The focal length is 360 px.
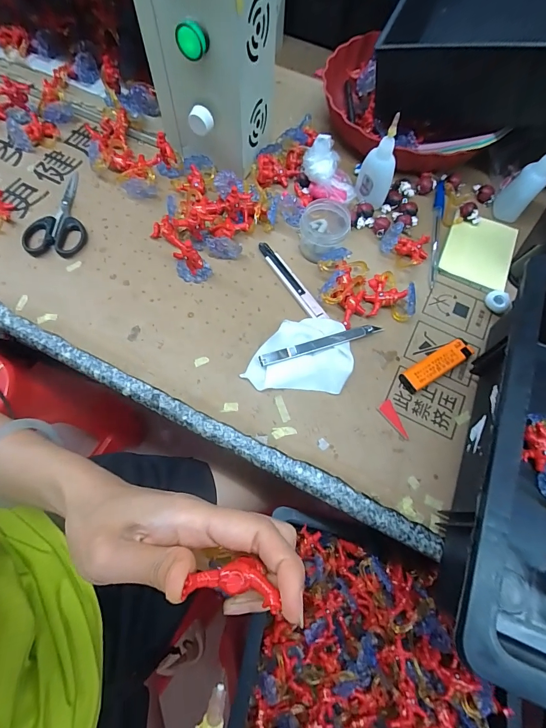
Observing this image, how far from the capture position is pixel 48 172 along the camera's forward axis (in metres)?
0.46

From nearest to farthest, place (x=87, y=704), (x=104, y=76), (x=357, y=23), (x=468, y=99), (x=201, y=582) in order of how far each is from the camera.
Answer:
1. (x=201, y=582)
2. (x=87, y=704)
3. (x=468, y=99)
4. (x=104, y=76)
5. (x=357, y=23)

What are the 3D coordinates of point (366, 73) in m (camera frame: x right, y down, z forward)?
(0.123, -0.382, 0.467)

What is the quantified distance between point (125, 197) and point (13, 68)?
313 mm

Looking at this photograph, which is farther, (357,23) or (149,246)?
(357,23)

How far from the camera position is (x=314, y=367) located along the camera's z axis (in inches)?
13.73

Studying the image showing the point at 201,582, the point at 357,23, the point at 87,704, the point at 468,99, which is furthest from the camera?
the point at 357,23

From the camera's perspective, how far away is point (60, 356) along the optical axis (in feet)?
1.20

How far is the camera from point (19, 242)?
0.41 m

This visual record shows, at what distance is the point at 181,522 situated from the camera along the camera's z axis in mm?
172

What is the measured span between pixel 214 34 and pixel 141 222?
0.20 m

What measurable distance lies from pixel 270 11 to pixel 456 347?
382mm

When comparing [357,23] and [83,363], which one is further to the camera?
[357,23]

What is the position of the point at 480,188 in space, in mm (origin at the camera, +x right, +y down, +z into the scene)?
(269, -228, 461)

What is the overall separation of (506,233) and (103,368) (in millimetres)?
492

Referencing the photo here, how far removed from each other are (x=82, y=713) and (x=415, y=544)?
1.038 feet

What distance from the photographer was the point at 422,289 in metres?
0.40

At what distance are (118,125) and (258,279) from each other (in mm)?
297

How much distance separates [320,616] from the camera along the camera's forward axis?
430 millimetres

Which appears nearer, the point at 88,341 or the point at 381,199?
the point at 88,341

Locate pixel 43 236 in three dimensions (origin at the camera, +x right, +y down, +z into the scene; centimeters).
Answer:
(-26.5, -14.7, 41.1)

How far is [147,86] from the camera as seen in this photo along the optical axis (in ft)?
1.52

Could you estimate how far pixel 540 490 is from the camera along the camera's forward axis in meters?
0.32
